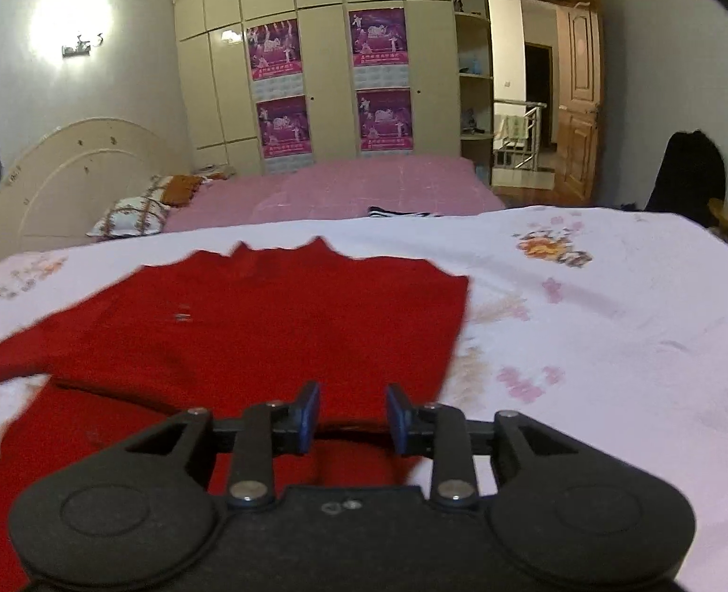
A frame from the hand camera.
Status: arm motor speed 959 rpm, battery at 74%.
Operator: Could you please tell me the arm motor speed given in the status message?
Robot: 959 rpm
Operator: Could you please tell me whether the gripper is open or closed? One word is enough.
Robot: Open
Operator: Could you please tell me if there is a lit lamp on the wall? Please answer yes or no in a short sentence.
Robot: Yes, a wall lamp is lit.
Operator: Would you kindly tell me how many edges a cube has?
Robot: Twelve edges
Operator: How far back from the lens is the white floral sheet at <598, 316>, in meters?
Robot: 0.24 meters.
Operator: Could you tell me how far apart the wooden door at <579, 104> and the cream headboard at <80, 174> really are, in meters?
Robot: 3.44 meters.
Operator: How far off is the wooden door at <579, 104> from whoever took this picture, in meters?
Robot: 2.14 meters.
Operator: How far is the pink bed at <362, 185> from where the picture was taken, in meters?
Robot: 1.40 meters.
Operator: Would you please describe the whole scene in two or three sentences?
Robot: A red garment lies on a white sheet with a floral pattern, with a dark gripper in front of it. Behind it are a pink-covered bed with a cream headboard and tall cream cupboards with purple and pink posters on their doors. On the right, a wooden door stands open, showing a railing beyond.
